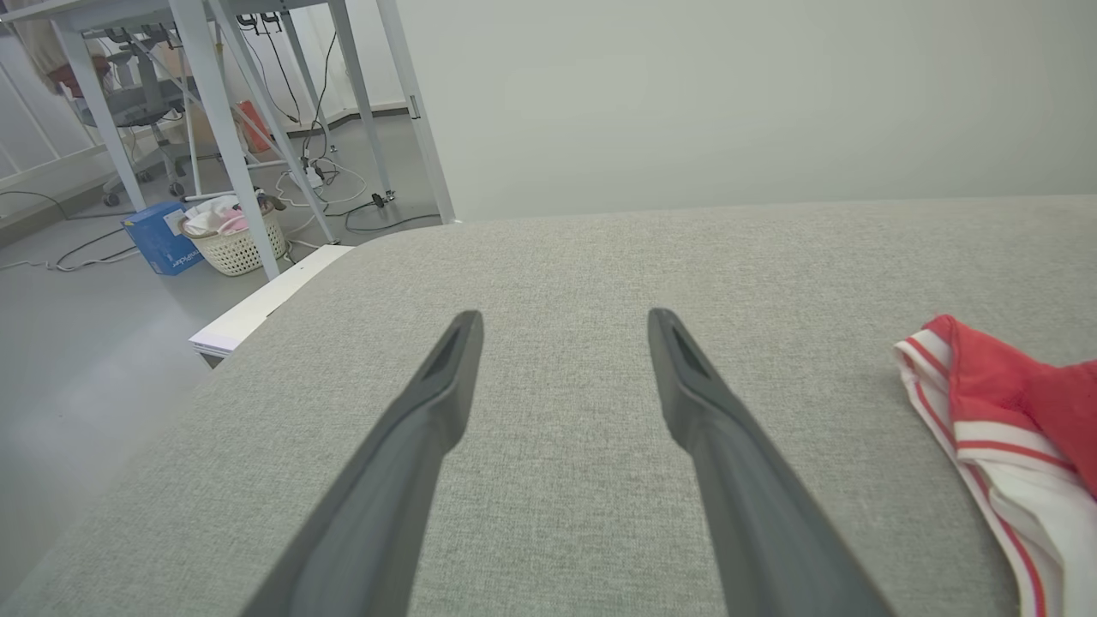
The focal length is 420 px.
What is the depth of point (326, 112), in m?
2.84
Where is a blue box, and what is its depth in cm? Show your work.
Location: (169, 251)
Edges: (149, 207), (181, 271)
Size in the image = sqrt((181 - 149)^2 + (271 - 207)^2) = 72 px
True size ≈ 22.5 cm
Distance from the camera = focal length * true size / size in the image = 420 * 22.5 / 72 = 131.2 cm
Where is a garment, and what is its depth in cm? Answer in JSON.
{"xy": [969, 375], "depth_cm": 17.9}
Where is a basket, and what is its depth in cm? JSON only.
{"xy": [230, 251], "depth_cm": 123.7}
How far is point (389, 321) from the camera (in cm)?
33.0
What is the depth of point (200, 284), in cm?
132.8
